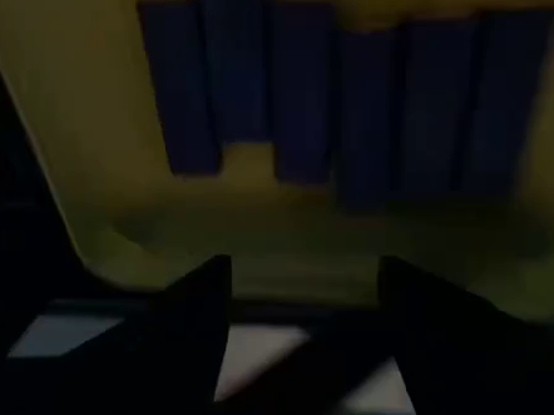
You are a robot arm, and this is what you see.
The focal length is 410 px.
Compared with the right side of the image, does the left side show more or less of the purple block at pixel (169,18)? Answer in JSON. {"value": "more"}
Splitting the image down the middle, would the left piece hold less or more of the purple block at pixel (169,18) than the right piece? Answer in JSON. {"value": "more"}
